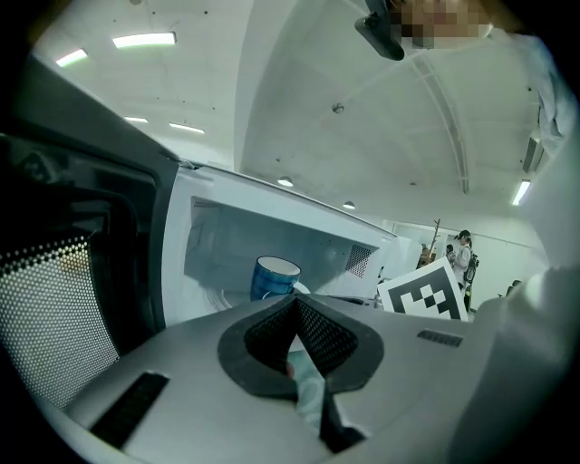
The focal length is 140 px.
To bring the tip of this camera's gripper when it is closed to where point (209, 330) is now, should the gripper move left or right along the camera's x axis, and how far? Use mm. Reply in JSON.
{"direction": "left", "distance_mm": 48}

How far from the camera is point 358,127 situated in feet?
7.99

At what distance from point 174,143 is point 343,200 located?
679.4 cm

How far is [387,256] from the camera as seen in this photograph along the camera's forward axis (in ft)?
0.73

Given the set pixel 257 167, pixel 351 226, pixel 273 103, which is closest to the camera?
pixel 351 226

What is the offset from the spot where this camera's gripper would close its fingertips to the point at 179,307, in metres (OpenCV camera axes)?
(-0.144, 0.041, 0.017)

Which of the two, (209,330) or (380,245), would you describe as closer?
(209,330)

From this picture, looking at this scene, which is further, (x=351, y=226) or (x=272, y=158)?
(x=272, y=158)

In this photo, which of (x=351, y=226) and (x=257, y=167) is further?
(x=257, y=167)

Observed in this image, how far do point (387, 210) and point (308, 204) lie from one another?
6.56 m

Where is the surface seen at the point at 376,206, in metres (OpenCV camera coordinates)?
(3.591, -1.020, 5.193)

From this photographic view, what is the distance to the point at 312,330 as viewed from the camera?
7.9 centimetres

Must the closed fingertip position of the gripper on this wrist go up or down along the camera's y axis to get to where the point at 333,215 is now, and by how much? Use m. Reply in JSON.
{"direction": "up", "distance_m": 0.072}

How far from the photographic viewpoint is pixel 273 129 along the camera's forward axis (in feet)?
10.24

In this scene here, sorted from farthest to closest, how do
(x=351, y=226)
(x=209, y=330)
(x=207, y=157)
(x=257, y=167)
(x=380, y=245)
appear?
(x=257, y=167), (x=207, y=157), (x=380, y=245), (x=351, y=226), (x=209, y=330)

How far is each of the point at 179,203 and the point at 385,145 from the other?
4.07 meters

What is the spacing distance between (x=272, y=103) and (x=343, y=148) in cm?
212.9

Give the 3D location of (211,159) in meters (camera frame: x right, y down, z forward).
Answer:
(-2.745, -2.430, 4.030)

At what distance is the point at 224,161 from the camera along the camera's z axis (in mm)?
4253

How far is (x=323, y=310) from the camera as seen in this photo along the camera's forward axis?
7.6cm

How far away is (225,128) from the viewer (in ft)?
10.62

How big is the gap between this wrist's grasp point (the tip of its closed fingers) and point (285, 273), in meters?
0.09

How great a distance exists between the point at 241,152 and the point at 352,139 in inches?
104.83

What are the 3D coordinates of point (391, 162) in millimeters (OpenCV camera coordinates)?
(2821, -1920, 3144)

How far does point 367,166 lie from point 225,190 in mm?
4719

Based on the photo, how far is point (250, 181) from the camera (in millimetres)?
122

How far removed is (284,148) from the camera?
389.4 centimetres
